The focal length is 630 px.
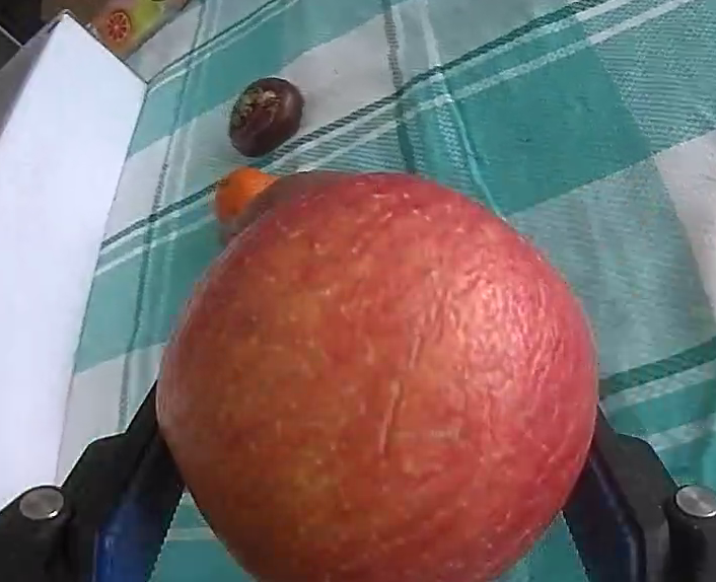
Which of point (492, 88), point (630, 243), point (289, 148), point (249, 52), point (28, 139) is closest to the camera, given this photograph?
point (630, 243)

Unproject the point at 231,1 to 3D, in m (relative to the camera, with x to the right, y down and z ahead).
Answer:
(-0.109, -0.243, 0.482)

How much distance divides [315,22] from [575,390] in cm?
36.5

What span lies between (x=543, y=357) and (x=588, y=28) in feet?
0.764

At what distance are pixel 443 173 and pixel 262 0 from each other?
11.02 inches

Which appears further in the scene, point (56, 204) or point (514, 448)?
point (56, 204)

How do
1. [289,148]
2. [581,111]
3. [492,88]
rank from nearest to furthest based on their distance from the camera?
[581,111]
[492,88]
[289,148]

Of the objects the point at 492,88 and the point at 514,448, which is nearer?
the point at 514,448

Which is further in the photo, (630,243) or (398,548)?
(630,243)

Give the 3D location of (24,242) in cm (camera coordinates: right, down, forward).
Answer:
(-20.7, -2.5, 34.9)

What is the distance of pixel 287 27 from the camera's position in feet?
1.321

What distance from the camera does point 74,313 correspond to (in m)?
0.372

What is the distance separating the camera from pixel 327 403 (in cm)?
6.9

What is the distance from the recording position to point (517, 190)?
0.238 metres

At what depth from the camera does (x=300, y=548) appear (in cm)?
7.2

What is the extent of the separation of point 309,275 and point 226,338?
0.52 inches

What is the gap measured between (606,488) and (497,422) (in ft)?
0.086

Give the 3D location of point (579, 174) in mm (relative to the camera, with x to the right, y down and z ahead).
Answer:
(84, -43, 224)

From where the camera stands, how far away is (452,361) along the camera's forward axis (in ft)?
0.228

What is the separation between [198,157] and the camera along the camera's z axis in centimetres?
38.5

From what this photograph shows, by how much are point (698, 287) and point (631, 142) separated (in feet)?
0.220

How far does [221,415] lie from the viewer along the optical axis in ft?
0.244

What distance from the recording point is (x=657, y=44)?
228mm
